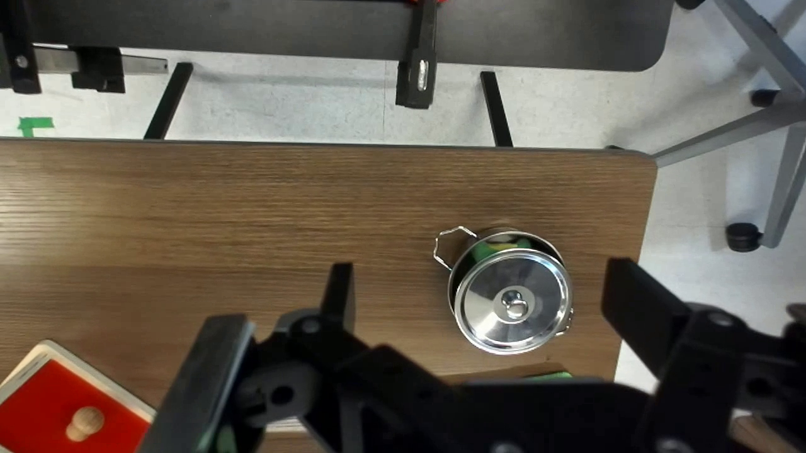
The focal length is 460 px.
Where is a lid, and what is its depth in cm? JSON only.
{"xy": [513, 293], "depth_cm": 37.7}
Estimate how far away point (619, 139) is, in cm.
102.9
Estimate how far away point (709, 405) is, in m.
0.080
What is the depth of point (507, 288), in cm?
37.6
